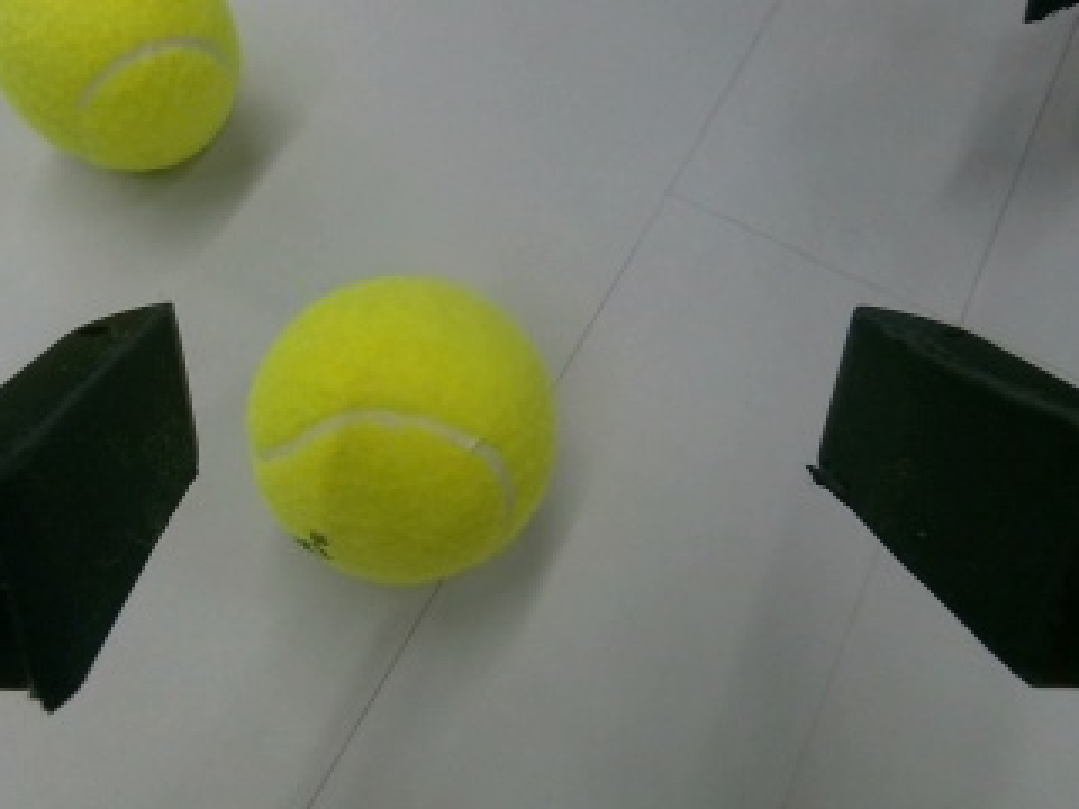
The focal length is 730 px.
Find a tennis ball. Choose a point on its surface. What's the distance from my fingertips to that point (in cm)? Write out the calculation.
Where the fingertips would meet: pixel (493, 372), depth ≈ 10.8 cm
Tennis ball: pixel (399, 396), depth ≈ 13.2 cm
Ahead = object depth − fingertip depth = 13.2 − 10.8 = 2.4 cm
Right of the fingertips ≈ -1.6 cm
Down from the fingertips ≈ 0.3 cm
Distance = √(ahead² + right² + down²) = √(2.4² + (-1.6)² + 0.3²) = 2.9 cm
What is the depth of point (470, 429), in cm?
13.4
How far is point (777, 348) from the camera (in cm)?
20.8
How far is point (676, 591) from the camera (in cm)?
18.1
